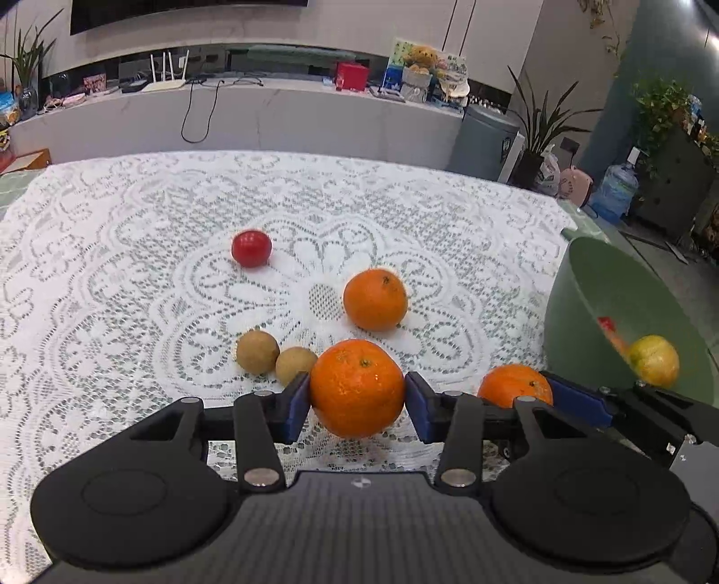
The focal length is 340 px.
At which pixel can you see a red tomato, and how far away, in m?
(252,248), 0.248 m

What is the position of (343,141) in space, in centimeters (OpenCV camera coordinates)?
(-8.0, -71.6, 140.1)

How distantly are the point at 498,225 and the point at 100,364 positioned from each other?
442mm

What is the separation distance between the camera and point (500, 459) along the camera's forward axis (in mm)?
181

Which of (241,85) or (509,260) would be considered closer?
(509,260)

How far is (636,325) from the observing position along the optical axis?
0.273 m

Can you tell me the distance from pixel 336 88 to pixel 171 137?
0.777 m

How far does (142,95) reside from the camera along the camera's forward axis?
1.013 m

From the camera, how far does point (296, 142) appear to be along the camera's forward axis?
1.369m

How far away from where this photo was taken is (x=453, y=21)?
3.936 feet

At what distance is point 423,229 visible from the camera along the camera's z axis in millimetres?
353

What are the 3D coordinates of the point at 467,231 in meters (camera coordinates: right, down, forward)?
(0.123, -0.079, 0.370)

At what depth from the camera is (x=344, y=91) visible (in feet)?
4.148

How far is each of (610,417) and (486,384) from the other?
0.073m

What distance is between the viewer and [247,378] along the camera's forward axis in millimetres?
195

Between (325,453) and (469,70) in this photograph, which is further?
(469,70)

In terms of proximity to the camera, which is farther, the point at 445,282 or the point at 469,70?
the point at 469,70

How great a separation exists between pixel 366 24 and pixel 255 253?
1583 millimetres
